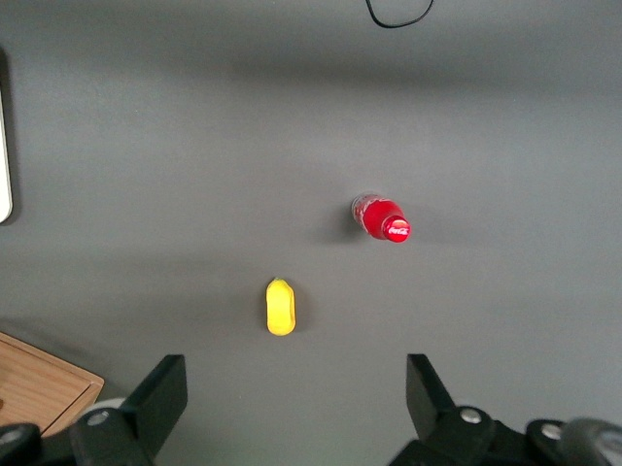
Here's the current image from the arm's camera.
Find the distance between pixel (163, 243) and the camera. About 23.3 inches.
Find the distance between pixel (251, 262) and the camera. About 23.8 inches.
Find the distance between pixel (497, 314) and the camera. About 25.4 inches.
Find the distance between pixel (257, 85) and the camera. About 22.0 inches.
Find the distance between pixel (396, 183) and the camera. About 23.3 inches.
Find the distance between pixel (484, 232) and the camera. About 24.2 inches.
